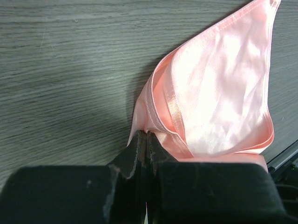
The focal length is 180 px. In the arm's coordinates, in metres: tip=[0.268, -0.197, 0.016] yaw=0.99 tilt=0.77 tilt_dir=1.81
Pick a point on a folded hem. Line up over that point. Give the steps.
Folded hem: pixel (175, 112)
Where the gripper would land: (140, 132)
Offset right in the image ≈ 0.034 m
Offset up in the image ≈ 0.013 m
Image right, in the arm's axes = (cos(yaw), sin(yaw)) = (cos(0.99), sin(0.99)) = (0.549, 0.836)
Image up, in the arm's axes = (-sin(yaw), cos(yaw)) = (-0.836, 0.549)
Move = offset right * image right + offset up * image up = 0.034 * (0.549, 0.836) + 0.013 * (-0.836, 0.549) = (0.008, 0.036) m
New position = tip + move = (0.268, -0.197) + (0.008, 0.036) = (0.276, -0.161) m
Distance to move = sqrt(0.008^2 + 0.036^2) = 0.037 m
Lined up already (within 0.02 m)? 0.037 >= 0.02, so no
